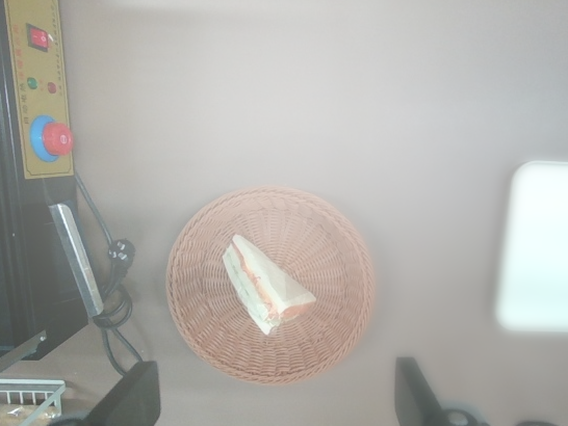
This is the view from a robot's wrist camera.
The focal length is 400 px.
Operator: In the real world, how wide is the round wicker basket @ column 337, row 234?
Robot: 11.5 inches
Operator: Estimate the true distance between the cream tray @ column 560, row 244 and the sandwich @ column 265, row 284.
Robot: 17.7 inches
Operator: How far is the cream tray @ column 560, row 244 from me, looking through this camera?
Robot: 24.3 inches
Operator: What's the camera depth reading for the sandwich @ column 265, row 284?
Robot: 20.3 inches
